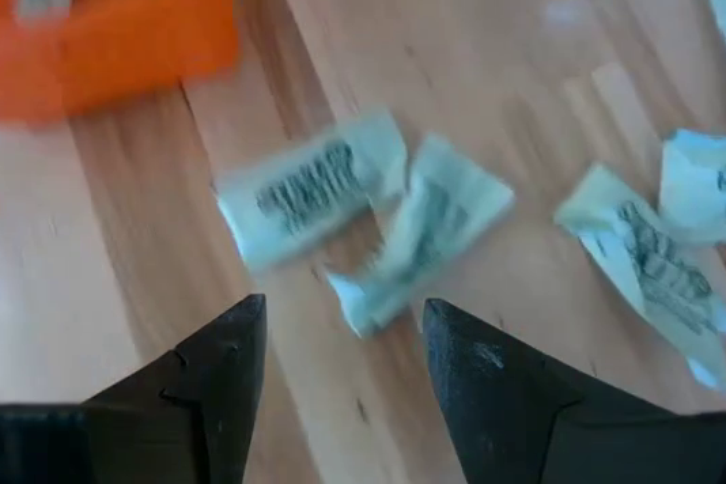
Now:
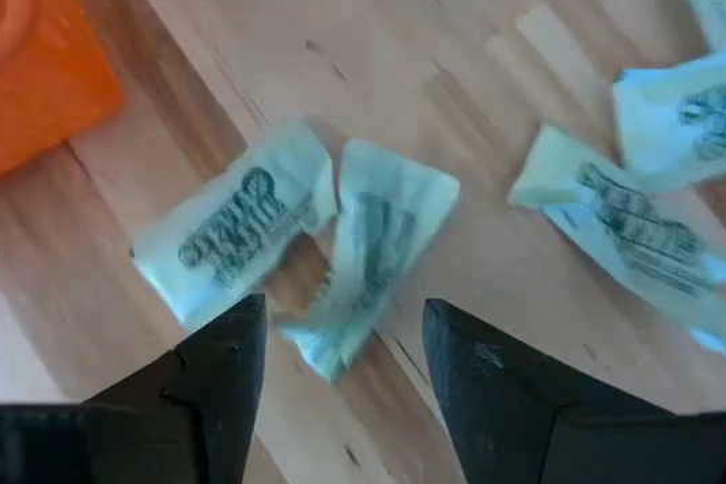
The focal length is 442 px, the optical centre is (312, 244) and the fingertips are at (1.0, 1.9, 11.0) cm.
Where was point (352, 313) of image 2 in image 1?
[393, 283]
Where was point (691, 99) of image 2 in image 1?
out of view
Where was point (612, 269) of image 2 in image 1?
[629, 297]
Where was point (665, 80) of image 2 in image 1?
[710, 150]
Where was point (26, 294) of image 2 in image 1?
[112, 204]
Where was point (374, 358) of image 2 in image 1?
[402, 329]
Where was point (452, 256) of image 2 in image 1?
[491, 254]
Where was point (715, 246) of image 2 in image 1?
[724, 298]
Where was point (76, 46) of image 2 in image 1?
[212, 5]
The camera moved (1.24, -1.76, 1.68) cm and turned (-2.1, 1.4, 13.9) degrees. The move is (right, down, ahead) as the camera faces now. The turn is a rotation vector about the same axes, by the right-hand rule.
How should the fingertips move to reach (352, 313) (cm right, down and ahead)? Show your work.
Match in image 1: (393, 283)
Lens distortion: small
Without the rotation = (393, 283) rotated by (2.1, -1.4, -13.9) degrees = (387, 248)
Parallax in y = 248 - 313 = -65 px
Pixels from centre = 248 - 244 = 4 px
Depth = (focal length * move down - pixels from centre * move ahead) / parallax = (442 * (-1.76) - 4 * 1.68) / (-65) = (-777.92 - 6.72) / (-65) = -784.64 / (-65) = 12.1 cm
Right of the camera = (x - centre x) * depth / focal length = (352 - 312) * 12.1 / 442 = 1.1 cm
Down from the camera = (y - centre y) * depth / focal length = (313 - 244) * 12.1 / 442 = 1.9 cm
Offset = (right, down, depth) - fingertips = (1.1, 1.9, 12.1) - (1.0, 1.9, 11.0) = (0.1, 0.0, 1.1) cm
Between the fingers? maybe
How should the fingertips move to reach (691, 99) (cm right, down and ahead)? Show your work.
Match in image 1: out of view, so can't triangulate
Depth by eye ~ 10.5 cm
Right of the camera = (x - centre x) * depth / focal length = (691 - 312) * 10.5 / 442 = 9.0 cm
Down from the camera = (y - centre y) * depth / focal length = (99 - 244) * 10.5 / 442 = -3.4 cm
Offset = (right, down, depth) - fingertips = (9.0, -3.4, 10.5) - (1.0, 1.9, 11.0) = (8.0, -5.3, -0.5) cm
Between the fingers? no
